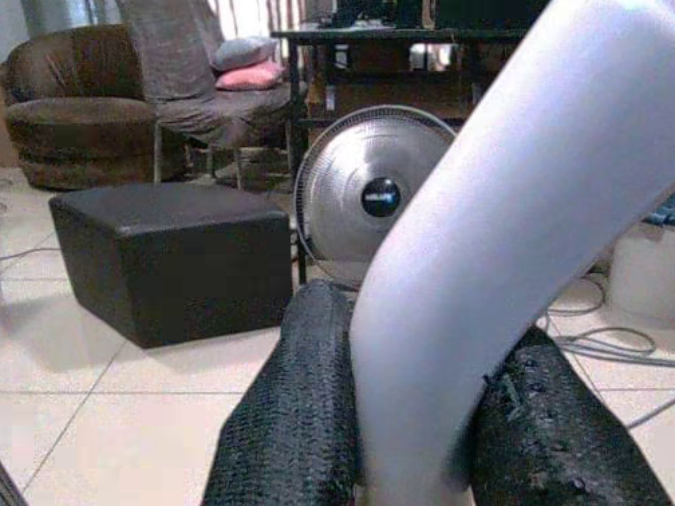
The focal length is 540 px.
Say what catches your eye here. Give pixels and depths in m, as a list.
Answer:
- fan (374, 196): 1.152 m

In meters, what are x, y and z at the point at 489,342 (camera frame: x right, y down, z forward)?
(0.019, 0.011, 0.068)

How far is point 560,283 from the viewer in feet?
0.218

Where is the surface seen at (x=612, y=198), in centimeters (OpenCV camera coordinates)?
(3.2, -0.6, 6.3)

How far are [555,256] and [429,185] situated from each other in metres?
0.019

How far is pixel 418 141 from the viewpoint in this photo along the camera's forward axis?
1.167 metres

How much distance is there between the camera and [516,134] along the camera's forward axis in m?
0.064

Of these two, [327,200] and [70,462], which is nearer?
[70,462]

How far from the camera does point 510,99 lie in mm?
65

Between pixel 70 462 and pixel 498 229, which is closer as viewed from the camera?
pixel 498 229

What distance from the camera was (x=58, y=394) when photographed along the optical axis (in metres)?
1.038

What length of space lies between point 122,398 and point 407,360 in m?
1.069

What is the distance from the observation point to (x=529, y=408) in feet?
0.199

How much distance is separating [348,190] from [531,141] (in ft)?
3.712

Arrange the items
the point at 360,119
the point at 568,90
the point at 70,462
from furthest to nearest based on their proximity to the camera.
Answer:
the point at 360,119 → the point at 70,462 → the point at 568,90

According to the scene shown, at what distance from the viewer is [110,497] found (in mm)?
830

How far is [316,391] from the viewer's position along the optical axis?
0.064m

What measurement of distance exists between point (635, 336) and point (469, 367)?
4.274 feet
